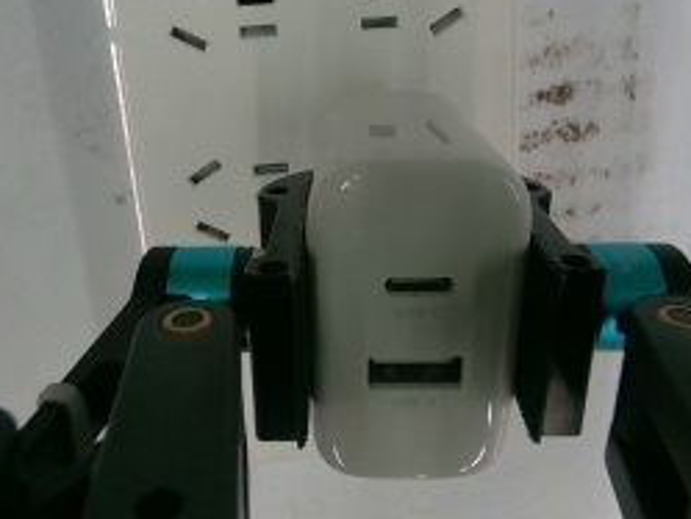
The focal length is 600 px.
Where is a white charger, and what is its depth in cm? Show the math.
Location: (420, 209)
Endpoints: (314, 285), (520, 285)
Size in pixels = 520 - 314 = 206 px
Real size ≈ 2.9 cm
Distance = focal length · real size / size in pixels = 600 · 2.9 / 206 = 8.4 cm
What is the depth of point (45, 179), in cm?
15.6
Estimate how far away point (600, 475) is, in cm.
19.3
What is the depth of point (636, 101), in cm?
16.4
